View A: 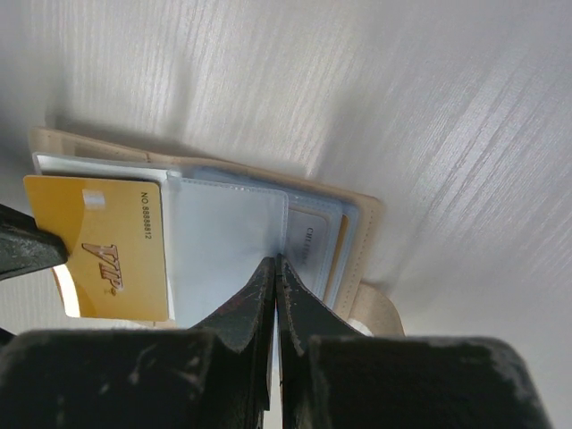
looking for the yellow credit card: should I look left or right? left
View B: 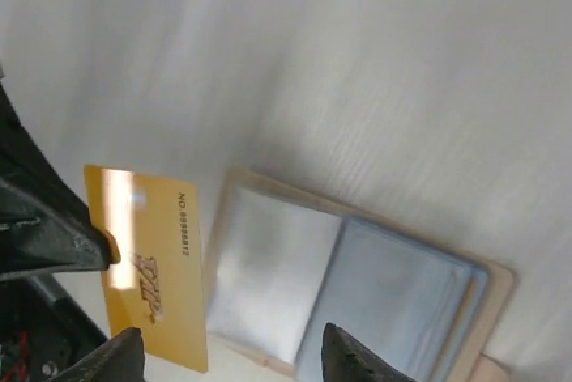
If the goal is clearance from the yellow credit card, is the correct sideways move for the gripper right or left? right
